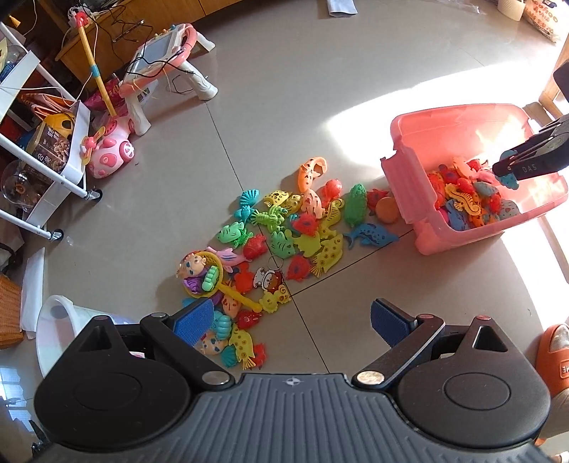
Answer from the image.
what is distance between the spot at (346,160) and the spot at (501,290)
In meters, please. 0.383 m.
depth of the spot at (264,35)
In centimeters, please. 69.5 cm.
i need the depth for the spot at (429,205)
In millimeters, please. 271 mm.
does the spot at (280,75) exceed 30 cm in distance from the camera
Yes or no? Yes.
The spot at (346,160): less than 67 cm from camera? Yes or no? Yes.
